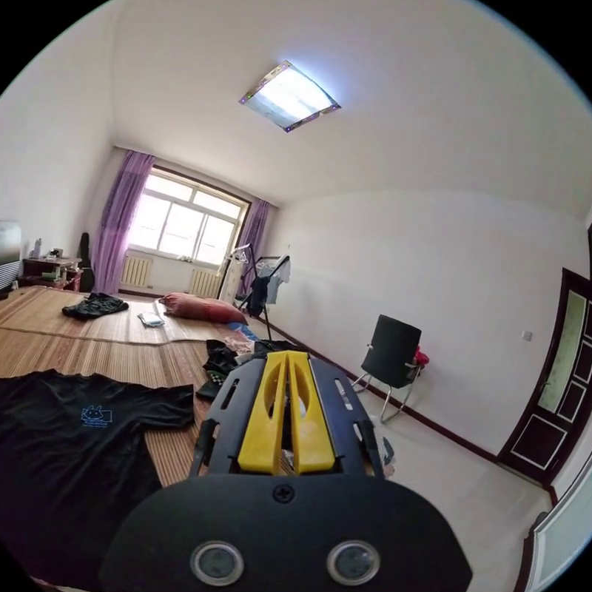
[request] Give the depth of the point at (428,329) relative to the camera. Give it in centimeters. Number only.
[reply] 305.0
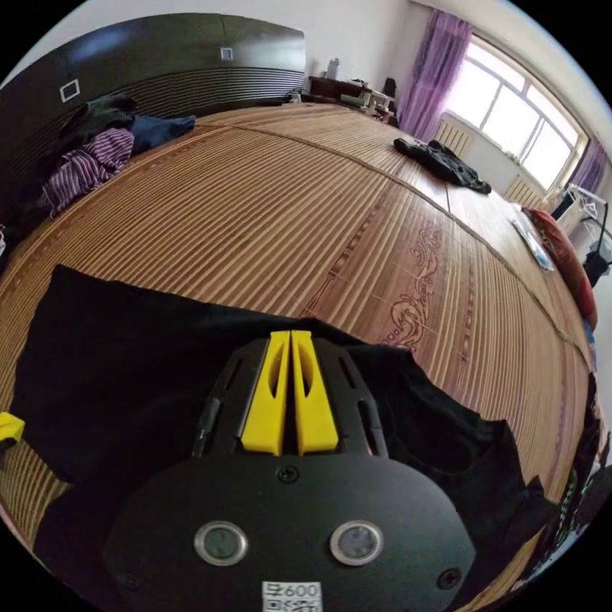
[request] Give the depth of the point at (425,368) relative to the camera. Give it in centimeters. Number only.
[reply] 22.6
